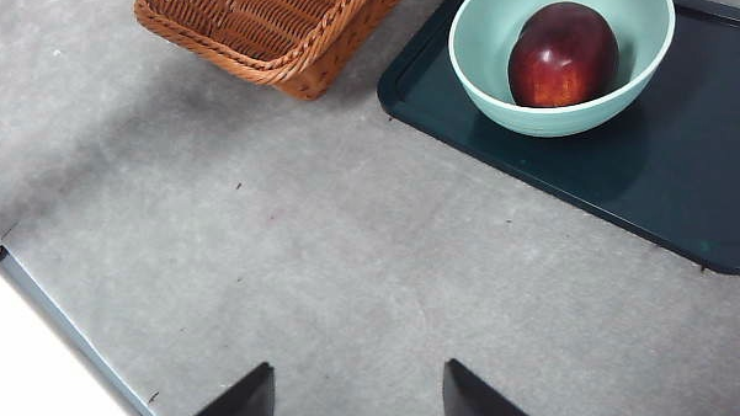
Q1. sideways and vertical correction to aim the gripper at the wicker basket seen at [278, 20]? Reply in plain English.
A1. It needs 6 cm to the left and 8 cm up.

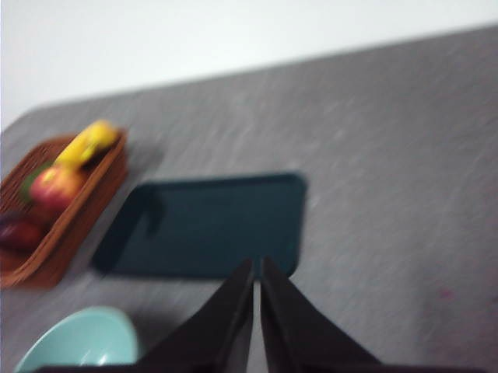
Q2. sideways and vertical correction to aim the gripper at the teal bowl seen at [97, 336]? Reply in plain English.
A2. It needs 15 cm to the left and 19 cm down.

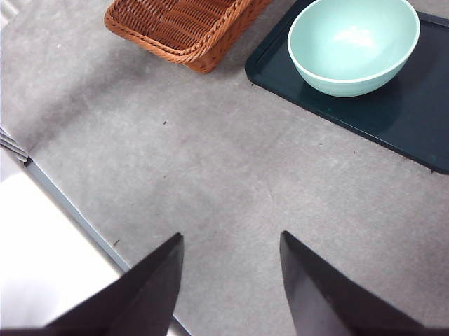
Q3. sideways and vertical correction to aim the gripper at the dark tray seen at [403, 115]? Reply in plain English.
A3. It needs 17 cm to the right and 1 cm up.

